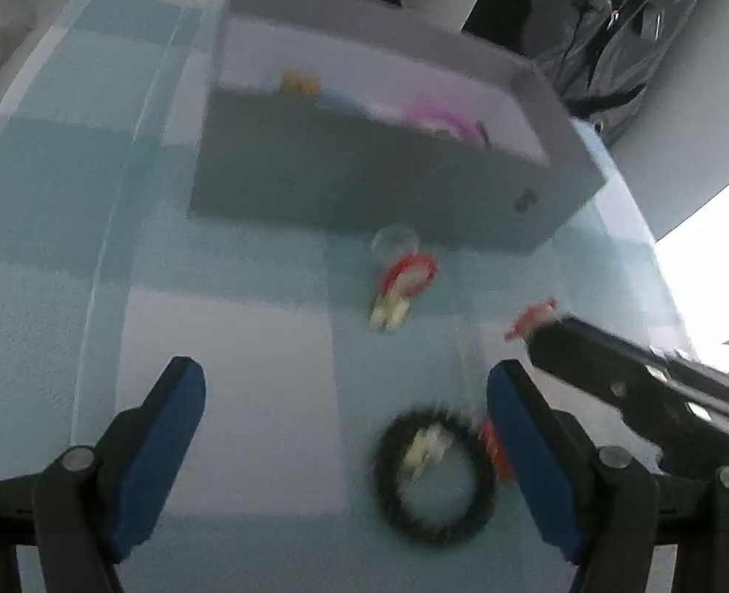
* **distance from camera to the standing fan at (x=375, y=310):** not in this picture
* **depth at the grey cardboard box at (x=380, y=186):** 0.167 metres
